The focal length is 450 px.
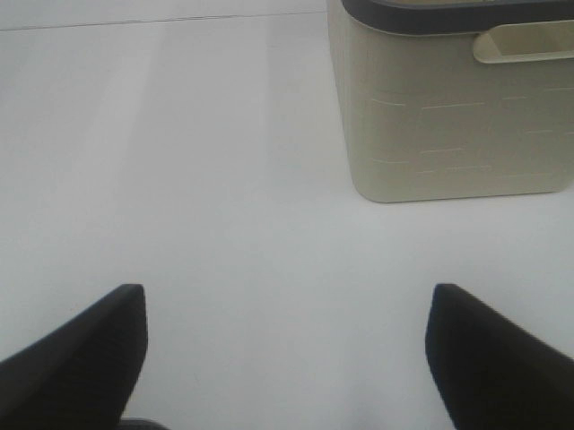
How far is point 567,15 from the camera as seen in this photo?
0.894 feet

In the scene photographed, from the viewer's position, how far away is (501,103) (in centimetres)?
32.7

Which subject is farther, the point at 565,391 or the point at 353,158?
the point at 353,158

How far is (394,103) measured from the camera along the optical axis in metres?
0.328

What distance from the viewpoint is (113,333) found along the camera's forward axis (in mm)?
98

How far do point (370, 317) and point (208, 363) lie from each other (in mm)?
128

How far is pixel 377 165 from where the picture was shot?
15.16 inches

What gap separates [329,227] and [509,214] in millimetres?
163

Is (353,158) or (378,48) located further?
(353,158)

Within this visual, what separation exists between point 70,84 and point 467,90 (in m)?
0.466

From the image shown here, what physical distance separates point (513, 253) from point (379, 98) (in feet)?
0.591

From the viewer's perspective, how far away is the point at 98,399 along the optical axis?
0.092 meters

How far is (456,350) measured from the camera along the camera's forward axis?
104mm

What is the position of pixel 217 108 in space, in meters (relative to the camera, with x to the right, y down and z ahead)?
(-0.080, -0.105, 0.518)

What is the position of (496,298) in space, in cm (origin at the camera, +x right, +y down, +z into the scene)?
(16.5, 7.8, 35.7)

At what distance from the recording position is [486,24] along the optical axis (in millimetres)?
275

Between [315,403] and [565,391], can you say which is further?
[315,403]
